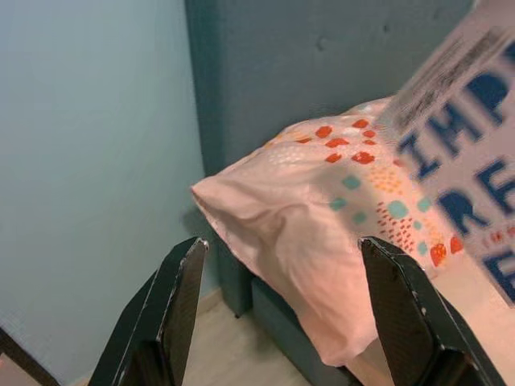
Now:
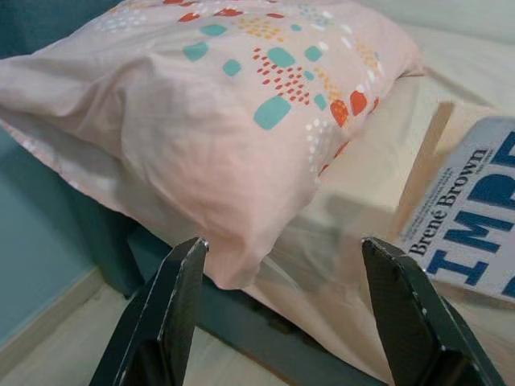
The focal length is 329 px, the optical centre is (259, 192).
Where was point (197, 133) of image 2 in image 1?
[328, 260]
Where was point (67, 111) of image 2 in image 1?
[246, 217]
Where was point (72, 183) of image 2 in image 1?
[233, 251]
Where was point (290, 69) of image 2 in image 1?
[402, 220]
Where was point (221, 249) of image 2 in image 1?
[328, 334]
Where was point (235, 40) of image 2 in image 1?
[365, 194]
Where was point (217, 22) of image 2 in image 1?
[354, 173]
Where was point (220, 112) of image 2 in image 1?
[346, 251]
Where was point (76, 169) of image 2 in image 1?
[237, 242]
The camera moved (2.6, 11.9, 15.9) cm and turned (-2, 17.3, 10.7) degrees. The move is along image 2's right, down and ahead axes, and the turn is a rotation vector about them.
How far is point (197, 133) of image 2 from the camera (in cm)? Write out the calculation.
In image 1: (328, 260)
Lens distortion: small
Without the rotation = (328, 260) rotated by (2, -17.3, -10.7) degrees = (238, 242)
Shift in y = 242 - 133 = 109 px
Pixels from centre = 242 - 192 = 50 px
Depth = (focal length * move down - pixels from centre * move ahead) / shift = (329 * 11.9 - 50 * 15.9) / 109 = (3915.1 - 795) / 109 = 3120.1 / 109 = 28.6 cm
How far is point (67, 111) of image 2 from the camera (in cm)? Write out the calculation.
In image 1: (246, 217)
Lens distortion: small
Without the rotation = (246, 217) rotated by (2, -17.3, -10.7) degrees = (147, 218)
Shift in y = 218 - 111 = 107 px
Pixels from centre = 218 - 192 = 26 px
Depth = (focal length * move down - pixels from centre * move ahead) / shift = (329 * 11.9 - 26 * 15.9) / 107 = (3915.1 - 413.4) / 107 = 3501.7 / 107 = 32.7 cm
